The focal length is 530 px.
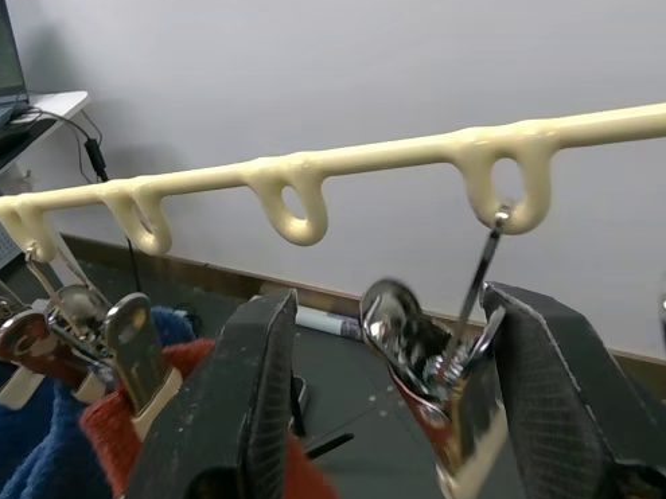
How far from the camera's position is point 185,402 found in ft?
0.225

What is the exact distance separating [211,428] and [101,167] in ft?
3.297

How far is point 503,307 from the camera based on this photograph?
92mm

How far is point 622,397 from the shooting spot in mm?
64

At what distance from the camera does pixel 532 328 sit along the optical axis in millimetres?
80

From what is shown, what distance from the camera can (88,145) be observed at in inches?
37.13

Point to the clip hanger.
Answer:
(306,174)

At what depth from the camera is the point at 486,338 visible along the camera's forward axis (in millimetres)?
98

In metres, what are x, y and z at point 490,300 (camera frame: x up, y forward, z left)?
(-0.010, 0.098, -0.030)

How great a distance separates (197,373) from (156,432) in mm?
10

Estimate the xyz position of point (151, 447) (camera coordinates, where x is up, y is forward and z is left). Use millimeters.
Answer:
(-24, 64, 22)

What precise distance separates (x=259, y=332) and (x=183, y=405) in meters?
0.016

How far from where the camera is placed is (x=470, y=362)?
0.332 ft

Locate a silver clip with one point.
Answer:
(432, 377)

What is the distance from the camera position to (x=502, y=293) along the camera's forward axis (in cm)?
9.4
